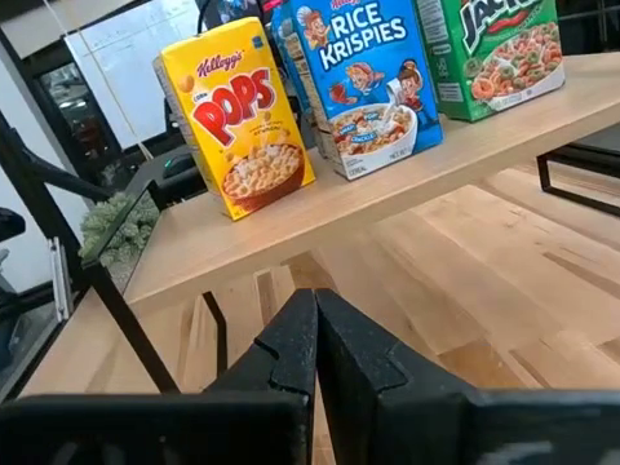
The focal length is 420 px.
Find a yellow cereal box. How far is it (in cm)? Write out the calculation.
Position in the image: (216, 71)
Edges: (202, 35), (272, 200)
Size in pixels = sqrt((272 - 202)**2 + (200 - 35)**2) = 179 px
True size ~ 12.0 cm
Depth = focal length * true size / size in pixels = 420 * 12.0 / 179 = 28.2 cm
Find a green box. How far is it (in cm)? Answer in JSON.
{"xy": [492, 38], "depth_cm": 28.1}
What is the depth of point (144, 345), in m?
0.248
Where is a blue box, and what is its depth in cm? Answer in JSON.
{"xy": [354, 47], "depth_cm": 25.9}
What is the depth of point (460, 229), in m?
0.473
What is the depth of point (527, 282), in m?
0.353
